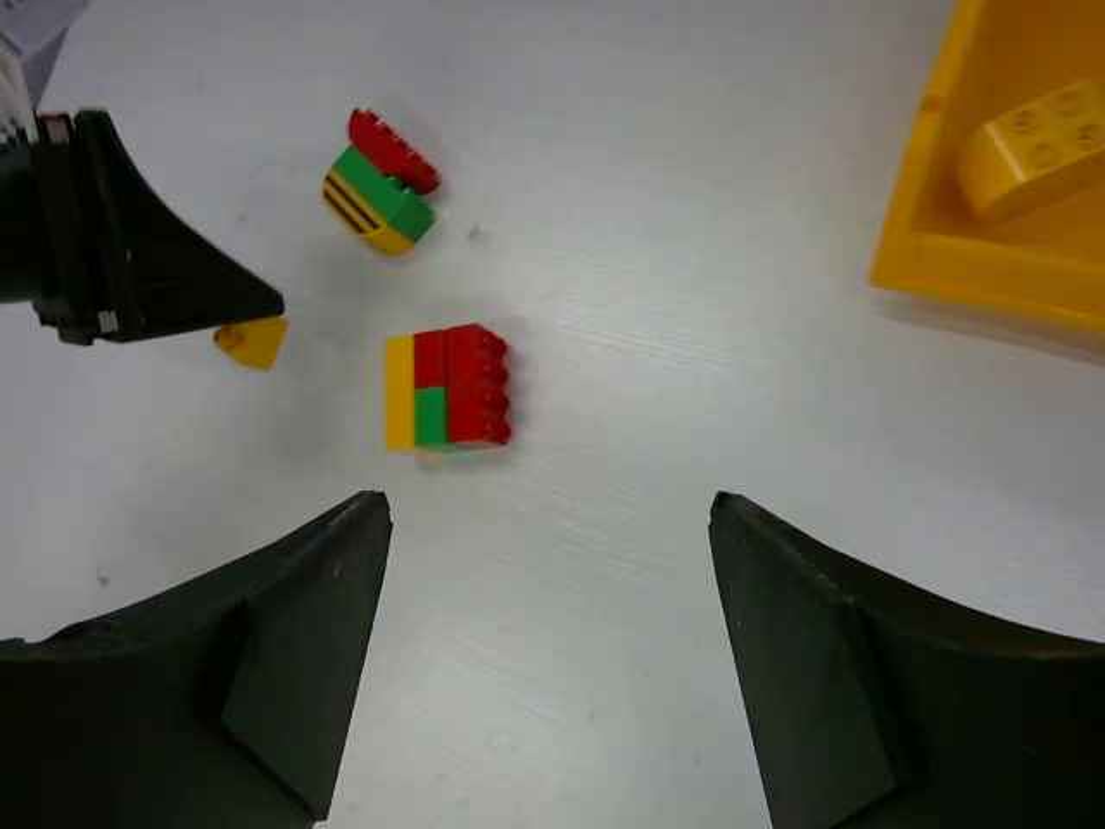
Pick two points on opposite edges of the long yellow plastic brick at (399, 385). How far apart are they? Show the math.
True size ≈ 6.4 cm
Endpoints: (399, 337), (399, 451)
Size in pixels = 451 - 337 = 114 px
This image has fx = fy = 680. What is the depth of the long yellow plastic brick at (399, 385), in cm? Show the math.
Distance = focal length * true size / size in pixels = 680 * 6.4 / 114 = 38.2 cm
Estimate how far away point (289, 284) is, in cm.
45.8
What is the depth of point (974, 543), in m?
0.29
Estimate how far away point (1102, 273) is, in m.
0.25
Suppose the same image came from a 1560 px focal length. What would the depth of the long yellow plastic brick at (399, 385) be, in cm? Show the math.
Distance = focal length * true size / size in pixels = 1560 * 6.4 / 114 = 87.6 cm
